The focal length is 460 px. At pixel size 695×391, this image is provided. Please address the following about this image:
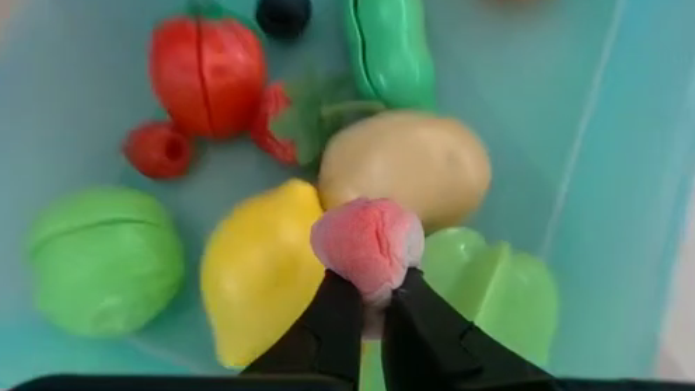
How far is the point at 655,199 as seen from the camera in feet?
0.575

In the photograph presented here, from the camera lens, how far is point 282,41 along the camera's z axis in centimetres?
19.6

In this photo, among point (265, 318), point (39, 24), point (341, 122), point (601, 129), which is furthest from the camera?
point (39, 24)

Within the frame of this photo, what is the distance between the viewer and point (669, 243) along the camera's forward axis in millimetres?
171

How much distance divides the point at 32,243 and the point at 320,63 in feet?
0.412

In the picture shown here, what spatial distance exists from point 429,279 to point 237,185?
87 mm

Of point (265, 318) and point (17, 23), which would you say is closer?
point (265, 318)

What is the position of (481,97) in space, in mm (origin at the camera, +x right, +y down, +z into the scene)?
(54, -40, 187)

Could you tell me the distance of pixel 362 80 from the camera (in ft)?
0.549

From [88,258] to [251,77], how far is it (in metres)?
0.079

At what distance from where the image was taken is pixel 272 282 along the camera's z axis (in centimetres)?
13.1

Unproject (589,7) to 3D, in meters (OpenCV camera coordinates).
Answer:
(0.102, -0.079, 0.196)

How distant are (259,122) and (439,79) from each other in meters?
0.077

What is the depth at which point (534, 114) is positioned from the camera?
185 millimetres

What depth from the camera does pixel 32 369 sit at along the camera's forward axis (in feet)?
0.541

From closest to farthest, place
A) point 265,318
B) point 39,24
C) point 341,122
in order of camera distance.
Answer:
point 265,318 < point 341,122 < point 39,24

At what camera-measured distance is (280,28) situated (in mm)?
185

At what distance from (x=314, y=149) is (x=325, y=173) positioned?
0.53 inches

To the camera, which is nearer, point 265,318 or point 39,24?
point 265,318

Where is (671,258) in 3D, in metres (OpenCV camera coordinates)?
(0.119, 0.023, 0.169)

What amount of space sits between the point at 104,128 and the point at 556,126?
0.187 meters

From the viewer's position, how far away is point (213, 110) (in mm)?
158

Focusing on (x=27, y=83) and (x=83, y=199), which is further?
(x=27, y=83)
